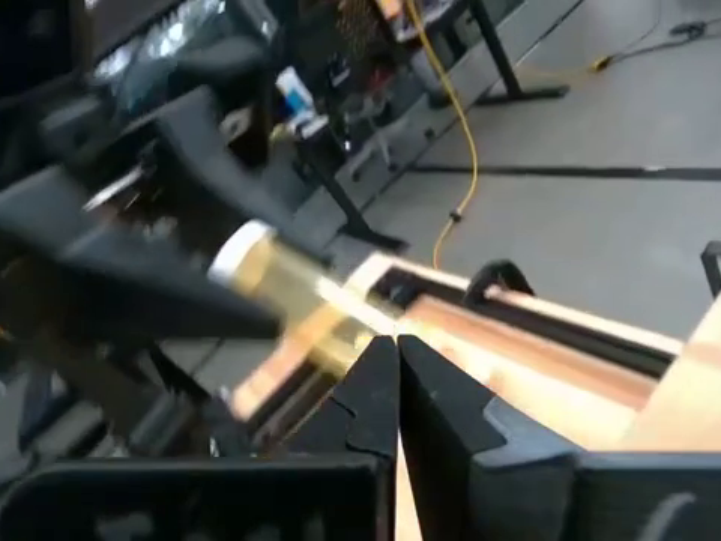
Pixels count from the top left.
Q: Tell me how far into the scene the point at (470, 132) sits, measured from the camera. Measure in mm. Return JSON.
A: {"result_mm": 3200}
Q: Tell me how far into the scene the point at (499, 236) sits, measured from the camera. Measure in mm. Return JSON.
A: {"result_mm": 2184}
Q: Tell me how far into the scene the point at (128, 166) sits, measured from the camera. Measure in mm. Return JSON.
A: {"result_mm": 159}
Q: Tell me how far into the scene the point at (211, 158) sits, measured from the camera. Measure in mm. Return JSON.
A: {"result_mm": 166}
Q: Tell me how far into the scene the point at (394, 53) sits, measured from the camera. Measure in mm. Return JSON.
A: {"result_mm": 2335}
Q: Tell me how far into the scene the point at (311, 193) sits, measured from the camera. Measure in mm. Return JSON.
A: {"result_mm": 3750}
